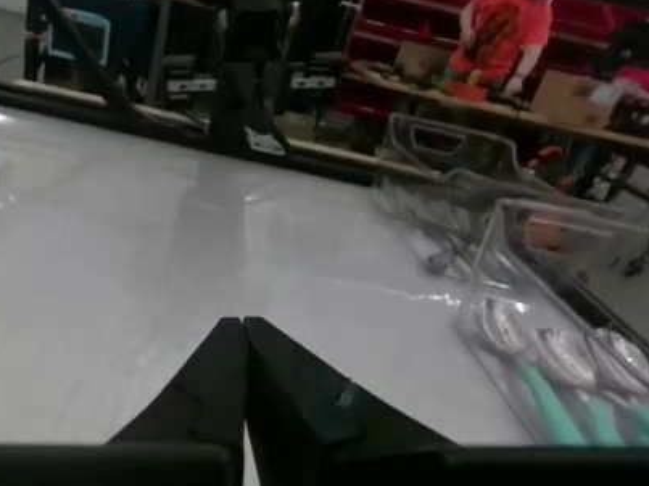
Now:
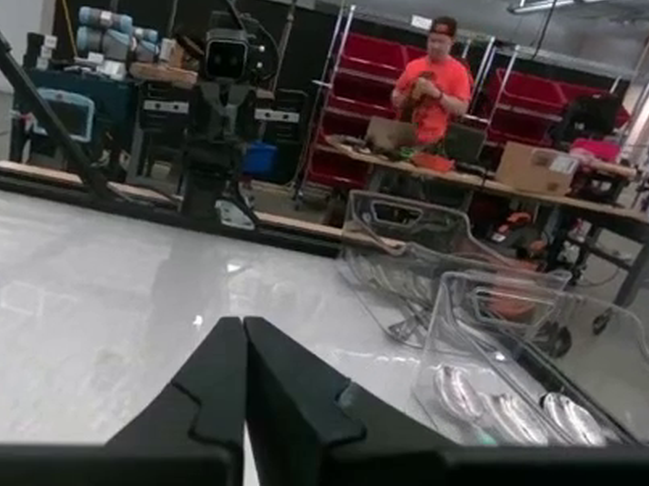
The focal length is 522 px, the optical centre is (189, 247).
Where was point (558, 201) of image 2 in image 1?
[594, 135]
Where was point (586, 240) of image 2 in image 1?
[619, 176]
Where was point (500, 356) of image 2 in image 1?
[544, 290]
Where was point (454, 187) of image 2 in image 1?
[485, 118]
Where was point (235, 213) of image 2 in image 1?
[265, 137]
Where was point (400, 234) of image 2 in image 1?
[439, 162]
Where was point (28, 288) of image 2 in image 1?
[53, 211]
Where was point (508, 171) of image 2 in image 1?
[544, 102]
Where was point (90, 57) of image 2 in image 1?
out of view
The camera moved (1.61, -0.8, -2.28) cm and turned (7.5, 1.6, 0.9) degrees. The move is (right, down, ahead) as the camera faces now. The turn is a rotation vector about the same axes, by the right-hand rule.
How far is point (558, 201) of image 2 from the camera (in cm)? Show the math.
Same point in image 1: (594, 135)
Lens distortion: small
With the camera's turn undone = (594, 135) rotated by (-7.5, -1.6, -0.9) degrees = (562, 201)
Disparity in x = 562 - 558 = 4 px, too small to triangulate
Estimated depth ≈ 286.3 cm
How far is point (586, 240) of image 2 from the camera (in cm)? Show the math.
Same point in image 1: (619, 176)
Lens distortion: small
With the camera's turn undone = (619, 176) rotated by (-7.5, -1.6, -0.9) degrees = (590, 239)
Disparity in x = 590 - 586 = 4 px, too small to triangulate
Estimated depth ≈ 333.8 cm
